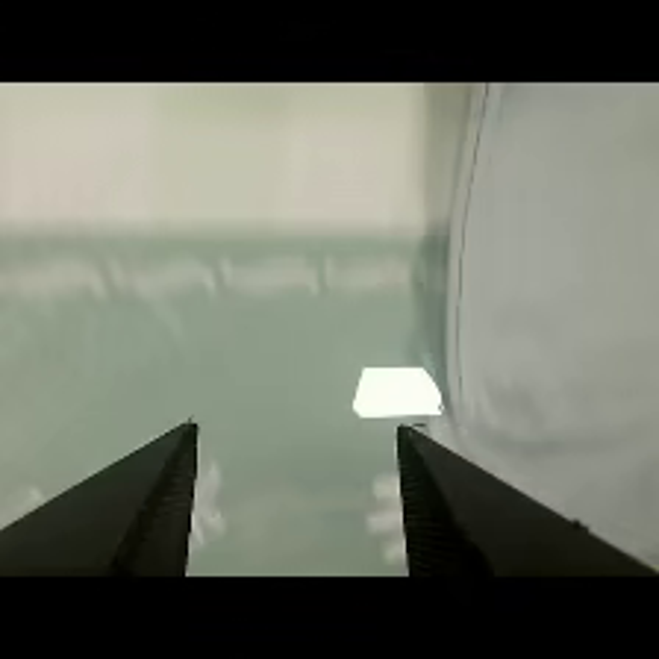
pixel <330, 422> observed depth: 0.269 meters.
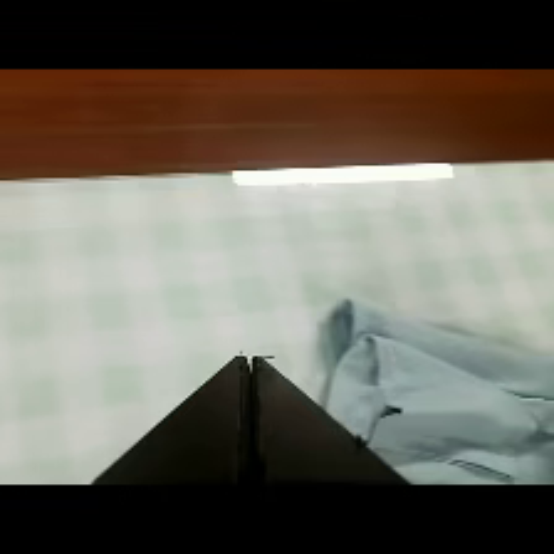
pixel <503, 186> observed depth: 0.782 meters.
